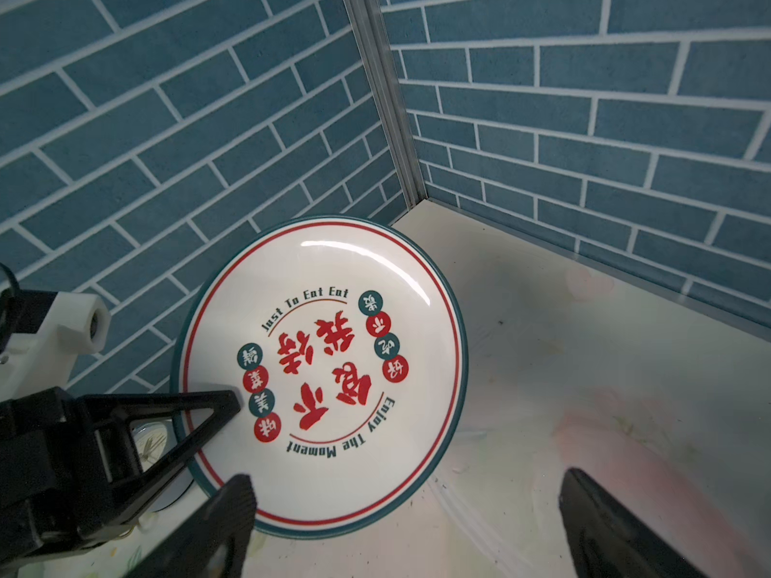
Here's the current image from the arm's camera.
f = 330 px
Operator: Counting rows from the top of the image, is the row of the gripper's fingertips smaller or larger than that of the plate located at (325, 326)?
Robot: Larger.
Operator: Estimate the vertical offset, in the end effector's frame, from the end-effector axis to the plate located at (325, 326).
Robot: Down by 32 millimeters.
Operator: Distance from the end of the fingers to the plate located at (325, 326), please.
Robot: 153 millimeters.
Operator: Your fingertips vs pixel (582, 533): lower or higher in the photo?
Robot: Higher.
